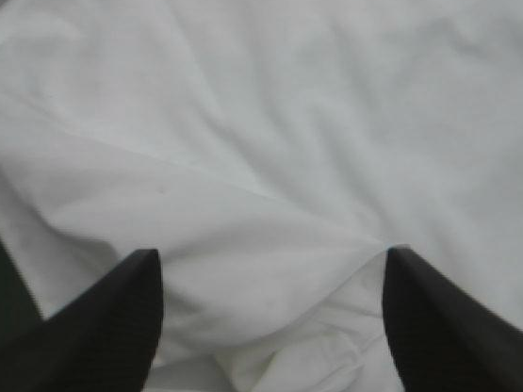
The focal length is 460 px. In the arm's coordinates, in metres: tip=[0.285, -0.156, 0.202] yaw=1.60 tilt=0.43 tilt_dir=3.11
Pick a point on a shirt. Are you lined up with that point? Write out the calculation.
Shirt: pixel (285, 126)
Going straight down, the gripper lands at: (270, 238)
Gap right in the image ≈ 0.010 m
Gap up in the image ≈ 0.055 m
Image right, in the arm's axes = (cos(yaw), sin(yaw)) = (cos(1.60), sin(1.60)) = (-0.029, 1.000)
Image up, in the arm's axes = (-sin(yaw), cos(yaw)) = (-1.000, -0.029)
Move = gap right · image right + gap up · image up = 0.010 · (-0.029, 1.000) + 0.055 · (-1.000, -0.029) = (-0.055, 0.008) m
Target = tip + move = (0.285, -0.156) + (-0.055, 0.008) = (0.230, -0.148) m
Distance to move = √((-0.055)² + 0.008²) = 0.056 m
Lined up (within 0.02 m)? 0.056 ≥ 0.02, so no
